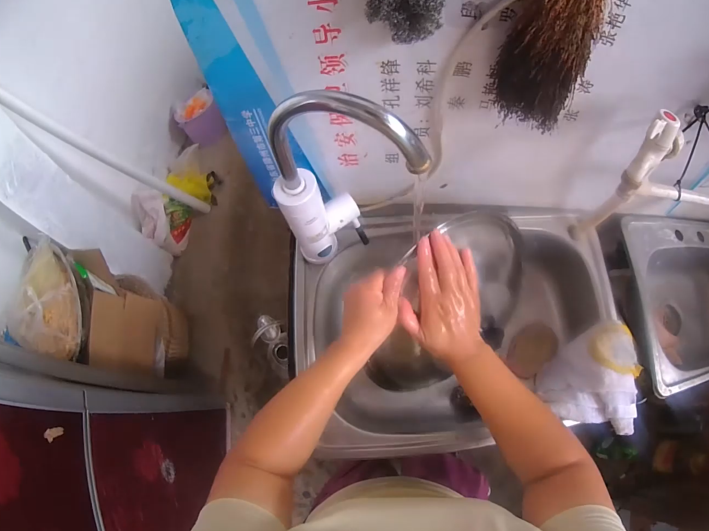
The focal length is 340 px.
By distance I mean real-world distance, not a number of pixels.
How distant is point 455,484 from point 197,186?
165.0 cm

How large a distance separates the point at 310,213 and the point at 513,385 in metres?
0.30

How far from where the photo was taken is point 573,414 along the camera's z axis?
393 mm

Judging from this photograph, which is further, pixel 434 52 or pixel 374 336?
pixel 374 336

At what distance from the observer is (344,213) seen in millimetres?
457

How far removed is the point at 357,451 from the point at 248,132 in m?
0.45

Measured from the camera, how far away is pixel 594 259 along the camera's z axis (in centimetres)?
46.9

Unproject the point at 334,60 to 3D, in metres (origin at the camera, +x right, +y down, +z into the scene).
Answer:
(-0.028, -0.209, 0.300)

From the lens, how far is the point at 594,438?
0.98 meters

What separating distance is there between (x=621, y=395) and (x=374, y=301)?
16.46 inches

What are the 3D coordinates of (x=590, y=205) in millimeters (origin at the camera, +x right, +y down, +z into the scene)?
(398, -104, 466)

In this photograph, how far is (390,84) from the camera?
12.88 inches

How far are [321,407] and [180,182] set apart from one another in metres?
1.58

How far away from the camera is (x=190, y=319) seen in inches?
53.95

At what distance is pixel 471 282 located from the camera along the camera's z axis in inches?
15.30

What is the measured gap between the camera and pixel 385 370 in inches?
18.63

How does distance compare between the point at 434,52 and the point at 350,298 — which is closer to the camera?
the point at 434,52

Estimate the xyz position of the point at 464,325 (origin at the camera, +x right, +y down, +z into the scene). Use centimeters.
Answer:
(12.8, 7.1, 37.5)

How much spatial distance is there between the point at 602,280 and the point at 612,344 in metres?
0.11

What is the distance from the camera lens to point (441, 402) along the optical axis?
1.905 ft
